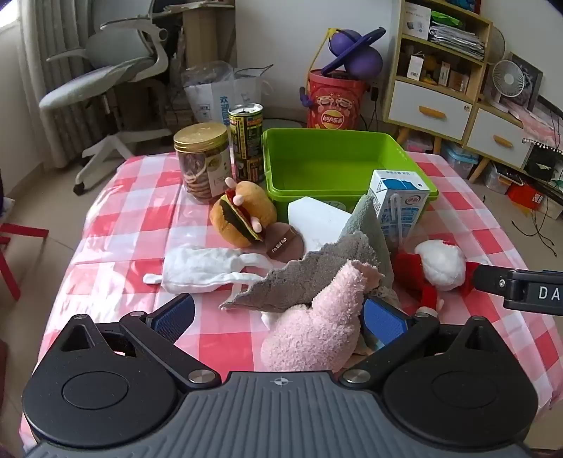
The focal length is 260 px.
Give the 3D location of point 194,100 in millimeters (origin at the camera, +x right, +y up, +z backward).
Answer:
(-392, 623, -1030)

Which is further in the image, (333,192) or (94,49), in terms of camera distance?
(94,49)

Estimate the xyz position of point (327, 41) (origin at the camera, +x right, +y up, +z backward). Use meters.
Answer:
(0.210, 0.881, -0.929)

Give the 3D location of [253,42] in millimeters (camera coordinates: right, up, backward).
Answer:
(-145, 1043, -1117)

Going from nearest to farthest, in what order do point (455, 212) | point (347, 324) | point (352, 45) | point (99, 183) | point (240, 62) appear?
point (347, 324) < point (455, 212) < point (352, 45) < point (99, 183) < point (240, 62)

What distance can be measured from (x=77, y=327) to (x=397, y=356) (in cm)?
11.2

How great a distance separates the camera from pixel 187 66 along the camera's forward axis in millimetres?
1023

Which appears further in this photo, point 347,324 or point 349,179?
point 349,179

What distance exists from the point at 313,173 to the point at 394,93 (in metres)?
0.754

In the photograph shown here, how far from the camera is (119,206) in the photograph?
410 millimetres

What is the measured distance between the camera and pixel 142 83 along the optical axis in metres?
1.351

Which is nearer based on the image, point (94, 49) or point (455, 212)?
point (455, 212)

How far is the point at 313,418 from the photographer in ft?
0.150

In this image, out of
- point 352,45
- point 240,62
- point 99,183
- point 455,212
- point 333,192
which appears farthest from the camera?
point 240,62

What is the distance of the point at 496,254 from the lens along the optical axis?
13.35 inches

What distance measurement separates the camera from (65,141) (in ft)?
3.444

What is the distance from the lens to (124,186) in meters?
0.452

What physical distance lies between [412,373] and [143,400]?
0.067 meters

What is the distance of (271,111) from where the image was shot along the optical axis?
138.1 cm

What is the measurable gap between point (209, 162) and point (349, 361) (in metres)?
0.312

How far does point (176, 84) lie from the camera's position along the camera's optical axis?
1.073m

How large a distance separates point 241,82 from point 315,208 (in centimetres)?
98.7

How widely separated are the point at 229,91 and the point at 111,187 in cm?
78.4
